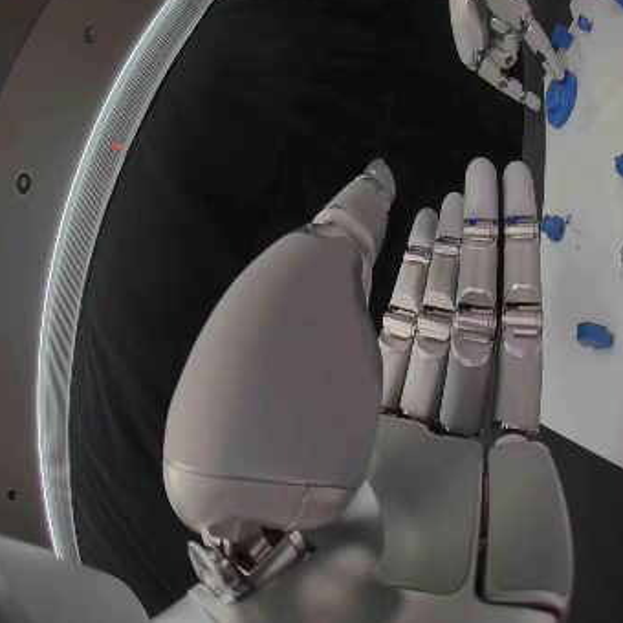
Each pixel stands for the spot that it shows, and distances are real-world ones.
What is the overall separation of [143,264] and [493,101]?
46.94 inches

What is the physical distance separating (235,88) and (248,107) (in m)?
0.121

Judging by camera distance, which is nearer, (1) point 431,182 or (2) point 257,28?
(1) point 431,182

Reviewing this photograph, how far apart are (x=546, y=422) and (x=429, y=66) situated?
73.0cm

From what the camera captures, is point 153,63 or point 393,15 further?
point 153,63

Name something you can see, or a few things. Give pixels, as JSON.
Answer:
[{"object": "gear", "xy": [565, 103]}]

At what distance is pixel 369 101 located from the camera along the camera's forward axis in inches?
22.10

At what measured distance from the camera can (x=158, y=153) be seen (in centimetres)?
84.0

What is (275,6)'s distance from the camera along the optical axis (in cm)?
72.9

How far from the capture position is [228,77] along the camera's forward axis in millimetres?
754

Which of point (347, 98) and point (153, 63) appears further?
point (153, 63)

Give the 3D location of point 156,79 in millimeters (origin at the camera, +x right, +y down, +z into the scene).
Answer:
(-814, -866, 907)

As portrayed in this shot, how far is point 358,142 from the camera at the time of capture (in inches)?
22.33

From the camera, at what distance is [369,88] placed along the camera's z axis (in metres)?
0.563

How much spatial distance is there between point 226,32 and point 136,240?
2.684ft

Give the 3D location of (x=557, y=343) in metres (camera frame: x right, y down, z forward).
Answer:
(0.212, 0.031, 0.152)

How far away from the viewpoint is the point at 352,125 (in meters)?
0.574

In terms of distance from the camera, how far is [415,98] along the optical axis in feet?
1.700
